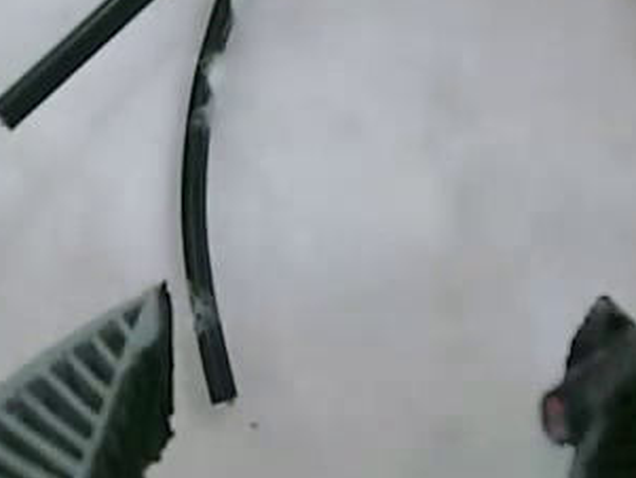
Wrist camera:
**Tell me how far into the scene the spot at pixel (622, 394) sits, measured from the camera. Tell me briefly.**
The camera is separated from the spot at pixel (622, 394) by 11.0cm.

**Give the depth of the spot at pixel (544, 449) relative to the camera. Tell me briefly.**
Looking through the camera, the spot at pixel (544, 449) is about 13.6cm away.

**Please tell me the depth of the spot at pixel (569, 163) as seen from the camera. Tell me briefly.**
The camera sees the spot at pixel (569, 163) at a depth of 13.8cm.

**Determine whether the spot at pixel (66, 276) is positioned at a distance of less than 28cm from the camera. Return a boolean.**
True

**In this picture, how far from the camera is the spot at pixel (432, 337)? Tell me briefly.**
From where the picture was taken, the spot at pixel (432, 337) is about 14.0cm away.

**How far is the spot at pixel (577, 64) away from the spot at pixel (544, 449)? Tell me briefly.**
The distance from the spot at pixel (577, 64) to the spot at pixel (544, 449) is 5.3cm.

